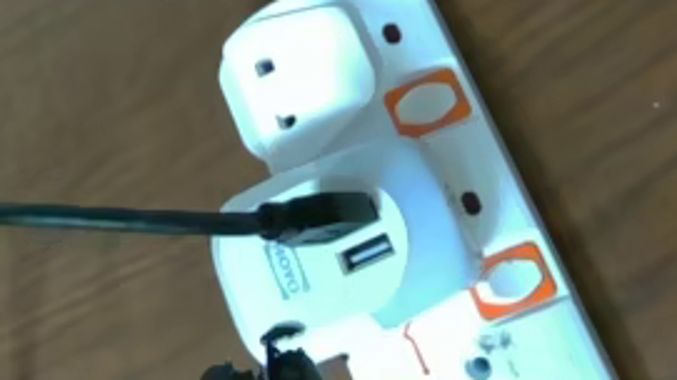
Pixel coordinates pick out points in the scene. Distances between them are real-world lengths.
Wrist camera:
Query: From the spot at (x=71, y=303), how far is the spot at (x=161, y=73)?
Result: 9.6 cm
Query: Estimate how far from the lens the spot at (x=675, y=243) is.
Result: 23.8 cm
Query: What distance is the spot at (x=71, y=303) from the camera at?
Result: 30.8 cm
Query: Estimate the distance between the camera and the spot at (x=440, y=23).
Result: 24.4 cm
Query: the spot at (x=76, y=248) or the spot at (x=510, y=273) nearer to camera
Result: the spot at (x=510, y=273)
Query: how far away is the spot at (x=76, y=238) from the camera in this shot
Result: 30.8 cm
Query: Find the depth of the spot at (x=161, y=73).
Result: 29.6 cm
